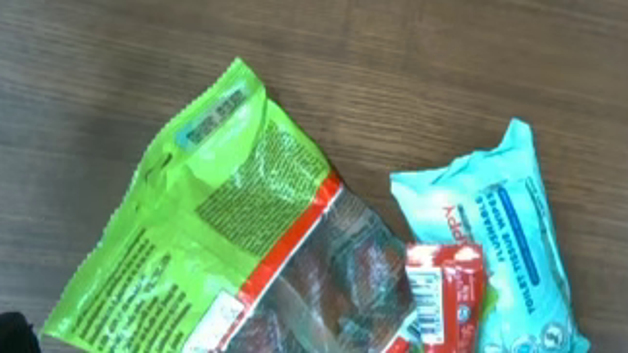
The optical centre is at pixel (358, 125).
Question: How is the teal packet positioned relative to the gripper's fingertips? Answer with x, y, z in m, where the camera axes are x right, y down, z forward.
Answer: (0.057, 0.003, 0.208)

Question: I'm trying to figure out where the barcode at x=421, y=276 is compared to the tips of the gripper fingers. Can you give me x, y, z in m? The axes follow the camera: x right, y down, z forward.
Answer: (0.030, 0.033, 0.185)

